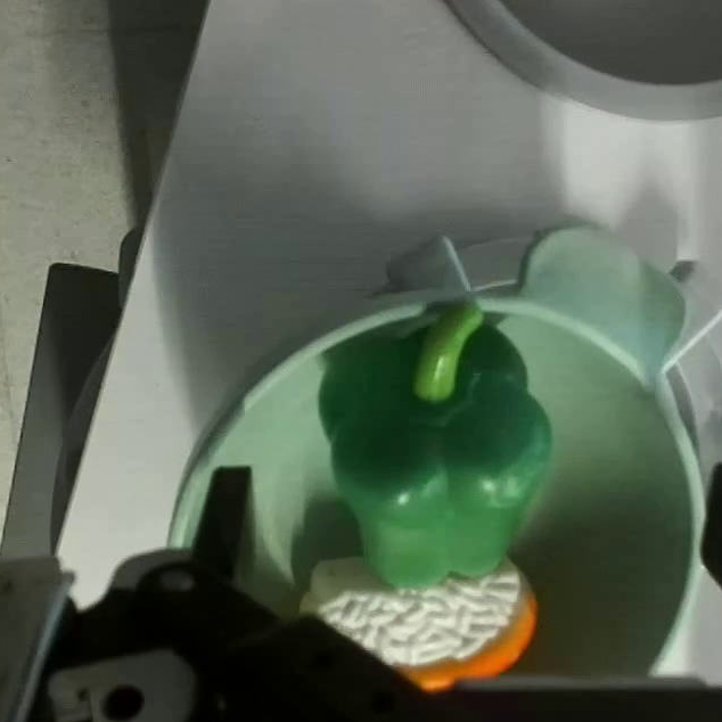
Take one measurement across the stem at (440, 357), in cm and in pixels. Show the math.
Physical size: about 2.0 cm
Endpoints: (423, 398), (464, 303)
Size in pixels = sqrt((464 - 423)^2 + (398 - 303)^2) = 103 px
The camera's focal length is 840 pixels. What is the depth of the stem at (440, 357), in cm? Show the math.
Depth = focal length * physical size / size in pixels = 840 * 2.0 / 103 = 16.3 cm
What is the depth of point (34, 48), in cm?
105.0
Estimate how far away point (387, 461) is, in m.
0.164
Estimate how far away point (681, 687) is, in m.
0.096
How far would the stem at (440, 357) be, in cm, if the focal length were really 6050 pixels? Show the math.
Depth = focal length * physical size / size in pixels = 6050 * 2.0 / 103 = 117.5 cm
